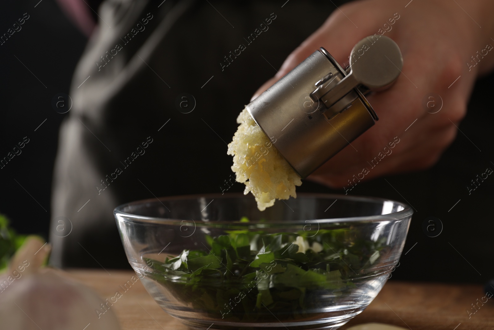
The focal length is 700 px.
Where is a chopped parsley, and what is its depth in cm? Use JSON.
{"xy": [266, 273], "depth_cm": 30.3}
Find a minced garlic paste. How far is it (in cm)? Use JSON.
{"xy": [261, 164], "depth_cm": 33.3}
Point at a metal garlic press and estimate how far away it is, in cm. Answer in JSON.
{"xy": [325, 103], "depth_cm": 30.7}
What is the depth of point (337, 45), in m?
0.40
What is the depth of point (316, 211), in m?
0.41
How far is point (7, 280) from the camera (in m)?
0.29
